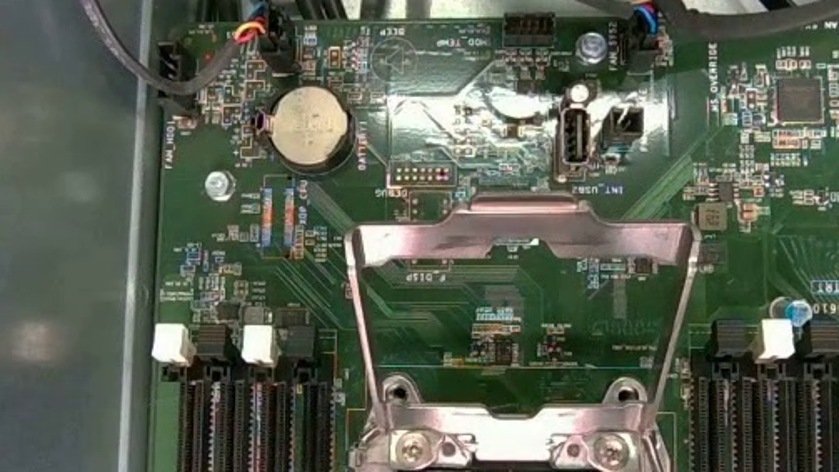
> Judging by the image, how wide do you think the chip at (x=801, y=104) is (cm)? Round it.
Something like 1 centimeter.
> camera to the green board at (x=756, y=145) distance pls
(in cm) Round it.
The green board at (x=756, y=145) sits about 16 centimeters away.
